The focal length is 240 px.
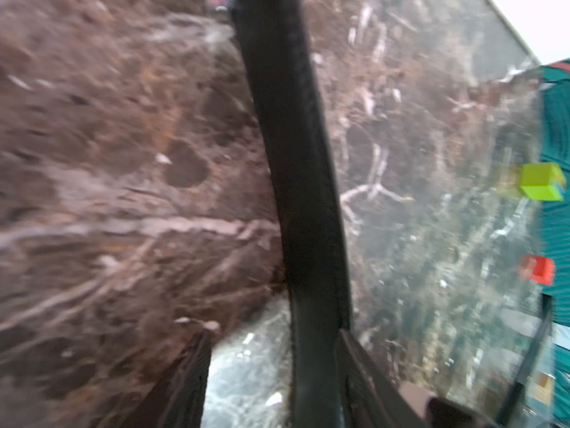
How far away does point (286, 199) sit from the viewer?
0.360ft

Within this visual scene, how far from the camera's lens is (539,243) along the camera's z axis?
0.406 metres

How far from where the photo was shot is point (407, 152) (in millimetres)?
175

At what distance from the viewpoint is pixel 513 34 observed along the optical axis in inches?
11.02

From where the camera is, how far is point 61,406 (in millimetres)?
72

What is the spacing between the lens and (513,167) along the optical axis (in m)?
0.309

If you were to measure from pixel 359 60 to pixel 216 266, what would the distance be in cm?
13.1

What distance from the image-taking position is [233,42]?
0.313 ft

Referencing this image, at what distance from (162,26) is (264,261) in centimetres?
9.4

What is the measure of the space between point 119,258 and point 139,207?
17mm

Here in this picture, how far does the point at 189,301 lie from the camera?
93mm

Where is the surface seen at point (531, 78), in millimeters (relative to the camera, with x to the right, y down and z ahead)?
(318, -164, 327)

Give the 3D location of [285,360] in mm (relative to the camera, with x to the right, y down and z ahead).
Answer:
(0, 69, 124)

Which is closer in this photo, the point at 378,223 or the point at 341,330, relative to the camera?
the point at 341,330

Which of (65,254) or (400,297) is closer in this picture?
(65,254)

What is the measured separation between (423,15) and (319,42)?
10.9 centimetres

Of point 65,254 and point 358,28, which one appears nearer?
point 65,254
